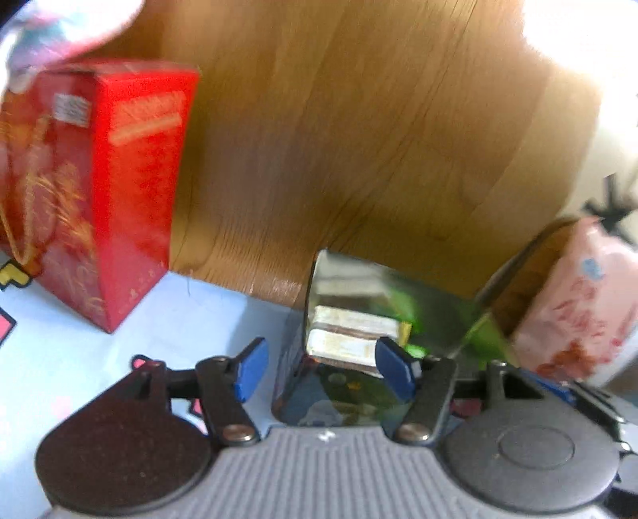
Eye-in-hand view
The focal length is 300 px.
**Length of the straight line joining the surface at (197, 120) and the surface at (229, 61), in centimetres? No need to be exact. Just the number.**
6

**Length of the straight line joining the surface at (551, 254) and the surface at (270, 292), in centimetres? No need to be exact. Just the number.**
33

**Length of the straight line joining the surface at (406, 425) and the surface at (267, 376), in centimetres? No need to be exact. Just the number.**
19

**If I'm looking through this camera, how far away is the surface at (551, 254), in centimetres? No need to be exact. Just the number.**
28

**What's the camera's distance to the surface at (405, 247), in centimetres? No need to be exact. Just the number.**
29

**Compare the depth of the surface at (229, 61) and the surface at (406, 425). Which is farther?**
surface at (229, 61)

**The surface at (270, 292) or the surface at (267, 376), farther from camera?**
surface at (270, 292)

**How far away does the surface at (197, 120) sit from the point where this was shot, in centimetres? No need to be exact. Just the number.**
22

